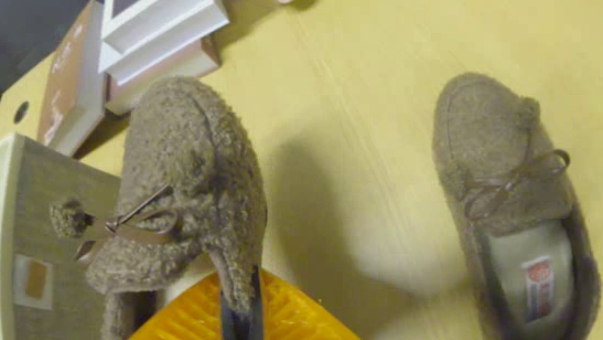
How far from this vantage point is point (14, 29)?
25.17 inches

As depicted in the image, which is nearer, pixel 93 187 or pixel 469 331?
pixel 469 331

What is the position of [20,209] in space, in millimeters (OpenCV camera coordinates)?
(-192, 38, 195)

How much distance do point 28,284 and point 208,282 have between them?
157mm

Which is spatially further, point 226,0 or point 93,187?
point 226,0

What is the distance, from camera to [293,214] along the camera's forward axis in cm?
31.4

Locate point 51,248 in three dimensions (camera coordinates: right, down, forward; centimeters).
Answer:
(-17.7, 7.2, 21.3)

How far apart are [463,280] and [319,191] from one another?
0.151 meters

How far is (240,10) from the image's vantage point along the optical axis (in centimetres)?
42.8

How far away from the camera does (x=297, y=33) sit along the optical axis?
1.257ft

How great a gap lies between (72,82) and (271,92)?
25.9cm

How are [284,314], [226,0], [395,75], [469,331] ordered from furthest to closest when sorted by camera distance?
1. [226,0]
2. [395,75]
3. [469,331]
4. [284,314]

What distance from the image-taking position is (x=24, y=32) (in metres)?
0.662

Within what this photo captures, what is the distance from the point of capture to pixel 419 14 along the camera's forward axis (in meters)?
0.336

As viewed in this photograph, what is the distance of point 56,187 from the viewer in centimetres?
24.0

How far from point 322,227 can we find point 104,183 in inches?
7.99

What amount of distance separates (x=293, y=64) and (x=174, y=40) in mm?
140

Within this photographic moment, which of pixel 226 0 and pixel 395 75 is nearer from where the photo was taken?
pixel 395 75

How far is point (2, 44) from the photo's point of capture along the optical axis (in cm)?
65.8

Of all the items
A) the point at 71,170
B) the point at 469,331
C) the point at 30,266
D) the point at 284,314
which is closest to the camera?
the point at 284,314

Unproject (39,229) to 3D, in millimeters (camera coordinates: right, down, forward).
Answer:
(-184, 55, 208)

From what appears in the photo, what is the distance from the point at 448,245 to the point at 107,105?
419mm

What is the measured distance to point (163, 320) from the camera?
10.4cm
